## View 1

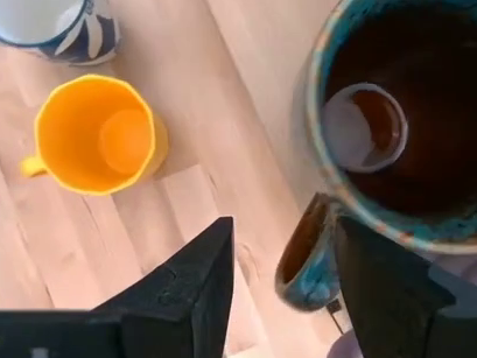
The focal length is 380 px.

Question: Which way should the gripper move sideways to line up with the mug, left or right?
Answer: left

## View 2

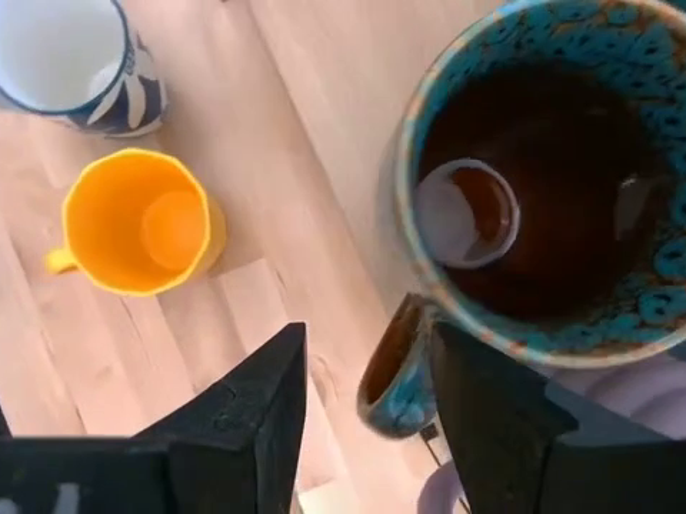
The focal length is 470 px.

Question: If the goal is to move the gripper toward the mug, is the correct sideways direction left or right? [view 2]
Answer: left

